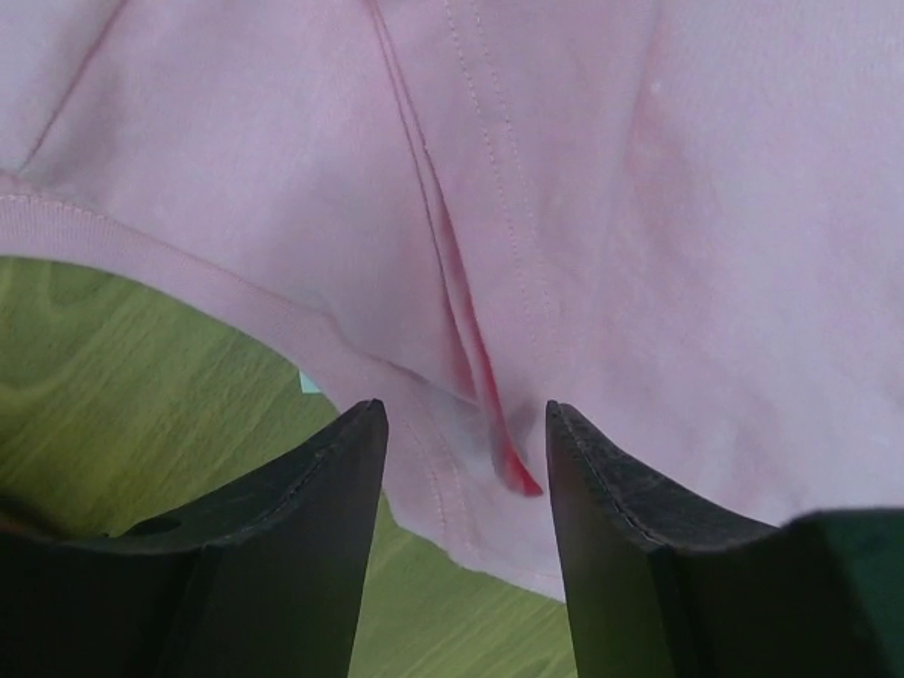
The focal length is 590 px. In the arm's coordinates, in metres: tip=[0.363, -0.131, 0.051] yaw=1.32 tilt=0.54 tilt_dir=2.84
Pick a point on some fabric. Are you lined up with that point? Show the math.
Fabric: at (659, 203)
Spot straight below the gripper: (465, 365)
Error right in the picture ≈ 0.055 m
Error up in the picture ≈ 0.047 m
Picture right, in the arm's axes = (cos(yaw), sin(yaw)) = (cos(1.32), sin(1.32)) = (0.248, 0.969)
Picture up, in the arm's axes = (-sin(yaw), cos(yaw)) = (-0.969, 0.248)
Move = error right × picture right + error up × picture up = 0.055 × (0.248, 0.969) + 0.047 × (-0.969, 0.248) = (-0.032, 0.065) m
New position = tip + move = (0.363, -0.131) + (-0.032, 0.065) = (0.331, -0.066) m
Length of the move = √((-0.032)² + 0.065²) = 0.072 m
Lined up (within 0.02 m)? 0.072 ≥ 0.02, so no
